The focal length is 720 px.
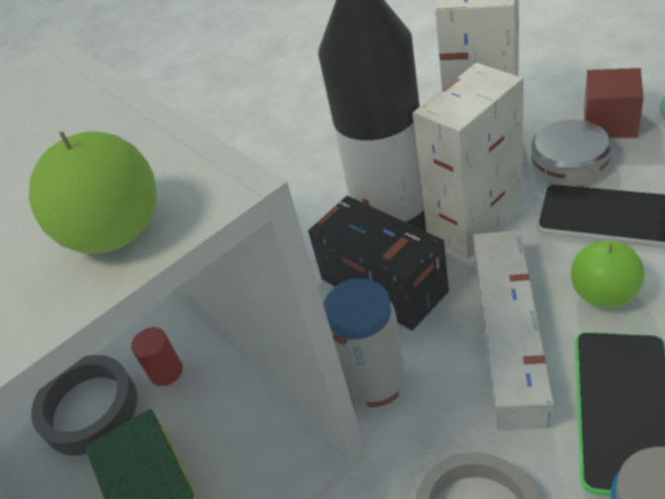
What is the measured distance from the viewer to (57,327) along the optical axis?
36.4cm

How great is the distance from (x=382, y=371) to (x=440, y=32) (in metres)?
0.364

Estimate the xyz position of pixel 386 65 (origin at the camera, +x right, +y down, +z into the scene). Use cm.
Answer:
(4.7, -16.2, 64.1)

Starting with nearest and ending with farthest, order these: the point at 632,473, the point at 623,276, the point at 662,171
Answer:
the point at 632,473 < the point at 623,276 < the point at 662,171

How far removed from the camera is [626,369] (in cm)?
64.7

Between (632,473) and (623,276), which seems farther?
(623,276)

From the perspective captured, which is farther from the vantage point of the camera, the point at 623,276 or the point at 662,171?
the point at 662,171

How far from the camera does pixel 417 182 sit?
2.468 ft

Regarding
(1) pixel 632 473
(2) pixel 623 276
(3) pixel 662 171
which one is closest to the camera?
(1) pixel 632 473

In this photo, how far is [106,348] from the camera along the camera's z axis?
75.8cm

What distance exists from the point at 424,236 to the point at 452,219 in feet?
0.202

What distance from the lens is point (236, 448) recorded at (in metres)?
0.648

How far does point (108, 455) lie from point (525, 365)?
0.373 meters

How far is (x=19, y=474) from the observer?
66.7 centimetres

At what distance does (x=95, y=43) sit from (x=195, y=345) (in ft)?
2.568

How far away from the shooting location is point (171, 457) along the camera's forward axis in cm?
61.5

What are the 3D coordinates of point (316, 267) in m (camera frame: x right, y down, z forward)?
(-0.018, 0.020, 0.808)

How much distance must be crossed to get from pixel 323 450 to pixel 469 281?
0.793 feet

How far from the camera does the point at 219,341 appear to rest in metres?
0.738

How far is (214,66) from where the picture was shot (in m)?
1.154

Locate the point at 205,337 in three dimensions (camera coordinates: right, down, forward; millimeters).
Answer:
(-132, 91, 744)

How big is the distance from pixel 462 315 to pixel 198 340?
0.270 m
